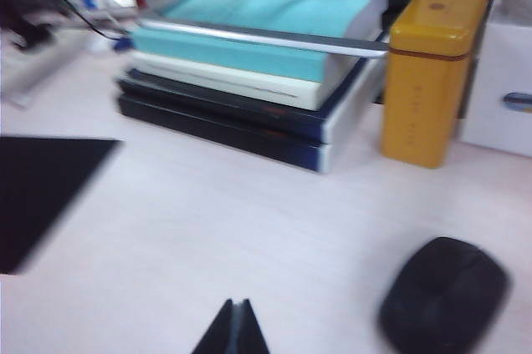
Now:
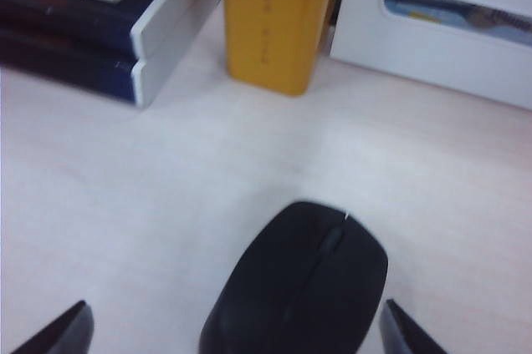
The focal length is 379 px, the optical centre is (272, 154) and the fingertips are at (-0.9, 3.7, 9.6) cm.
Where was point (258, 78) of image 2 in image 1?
[404, 155]
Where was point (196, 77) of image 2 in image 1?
[358, 155]
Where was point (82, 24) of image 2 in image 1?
[296, 124]
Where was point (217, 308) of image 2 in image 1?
[391, 296]
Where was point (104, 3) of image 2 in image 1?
[308, 111]
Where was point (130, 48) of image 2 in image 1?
[323, 138]
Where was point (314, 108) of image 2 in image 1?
[447, 177]
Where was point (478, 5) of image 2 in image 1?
out of view
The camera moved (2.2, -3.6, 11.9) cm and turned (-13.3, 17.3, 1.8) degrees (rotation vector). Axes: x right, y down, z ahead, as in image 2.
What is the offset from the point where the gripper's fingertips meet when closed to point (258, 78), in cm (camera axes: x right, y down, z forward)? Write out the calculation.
Same point in image 1: (404, 155)
Lens distortion: small
Corrected for the turn = (404, 155) rotated by (13.3, -17.3, -1.8) degrees = (285, 65)
Shift in x = 285 - 258 = 27 px
Pixels from centre = 285 - 272 = 13 px
Depth = (focal length * move right - pixels from centre * move ahead) / shift = (379 * 2.2 - 13 * 11.9) / 27 = (833.8 - 154.7) / 27 = 679.1 / 27 = 25.2 cm
Right of the camera = (x - centre x) * depth / focal length = (258 - 272) * 25.2 / 379 = -0.9 cm
Down from the camera = (y - centre y) * depth / focal length = (78 - 154) * 25.2 / 379 = -5.1 cm
From the fingertips = (right, down, depth) - fingertips = (-0.9, -5.1, 25.2) - (-0.9, 3.7, 9.6) = (0.0, -8.8, 15.6) cm
Would closing now pinch that exact spot? no
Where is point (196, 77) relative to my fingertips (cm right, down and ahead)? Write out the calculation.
Same point in image 1: (358, 155)
Lens distortion: small
Corrected for the turn = (358, 155) rotated by (13.3, -17.3, -1.8) degrees = (241, 65)
Shift in x = 241 - 196 = 45 px
Pixels from centre = 241 - 272 = -31 px
Depth = (focal length * move right - pixels from centre * move ahead) / shift = (379 * 2.2 - (-31) * 11.9) / 45 = (833.8 - (-368.9)) / 45 = 1202.7 / 45 = 26.7 cm
Right of the camera = (x - centre x) * depth / focal length = (196 - 272) * 26.7 / 379 = -5.4 cm
Down from the camera = (y - centre y) * depth / focal length = (77 - 154) * 26.7 / 379 = -5.4 cm
From the fingertips = (right, down, depth) - fingertips = (-5.4, -5.4, 26.7) - (-0.9, 3.7, 9.6) = (-4.5, -9.1, 17.1) cm
Would closing now pinch that exact spot? no
